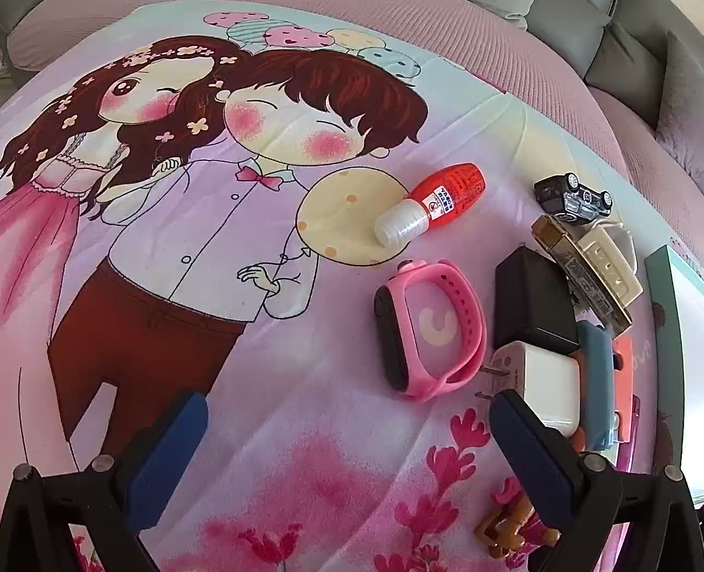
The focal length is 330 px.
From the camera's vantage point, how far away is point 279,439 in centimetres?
11.6

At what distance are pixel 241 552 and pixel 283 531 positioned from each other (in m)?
0.020

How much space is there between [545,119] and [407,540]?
39.2 centimetres

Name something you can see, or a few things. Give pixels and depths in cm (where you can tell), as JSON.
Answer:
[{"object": "red glue bottle", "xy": [435, 201], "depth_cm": 16.4}, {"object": "pink watch band", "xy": [430, 328]}]

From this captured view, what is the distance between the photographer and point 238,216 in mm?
155

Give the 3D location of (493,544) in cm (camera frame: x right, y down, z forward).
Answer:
(6.5, 11.5, 10.5)

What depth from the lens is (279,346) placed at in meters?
0.133

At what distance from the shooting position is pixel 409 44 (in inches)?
11.50

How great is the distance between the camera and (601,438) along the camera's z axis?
11.3 centimetres

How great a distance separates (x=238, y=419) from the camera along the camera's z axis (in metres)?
0.116

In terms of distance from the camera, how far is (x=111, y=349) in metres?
0.112

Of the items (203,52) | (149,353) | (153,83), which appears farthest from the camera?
(203,52)

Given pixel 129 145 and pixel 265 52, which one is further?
pixel 265 52

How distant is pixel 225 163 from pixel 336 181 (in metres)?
0.063

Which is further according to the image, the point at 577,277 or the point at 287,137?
the point at 287,137

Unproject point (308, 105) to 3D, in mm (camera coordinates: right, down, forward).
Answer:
(-28, -118, 193)

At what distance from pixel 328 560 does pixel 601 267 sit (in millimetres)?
209

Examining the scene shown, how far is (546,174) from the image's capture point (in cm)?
23.0
